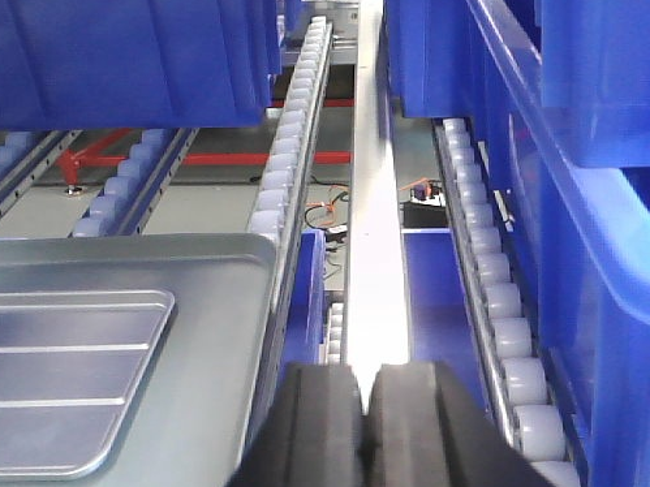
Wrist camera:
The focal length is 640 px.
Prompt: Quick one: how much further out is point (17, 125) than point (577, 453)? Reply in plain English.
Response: 36.8 cm behind.

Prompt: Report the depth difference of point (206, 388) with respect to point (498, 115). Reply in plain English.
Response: -16.1 cm, approximately.

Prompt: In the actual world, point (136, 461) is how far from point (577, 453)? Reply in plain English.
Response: I get 22.1 cm.

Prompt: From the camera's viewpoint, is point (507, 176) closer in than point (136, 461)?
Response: no

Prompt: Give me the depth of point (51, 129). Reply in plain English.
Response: 70.4 cm, roughly.

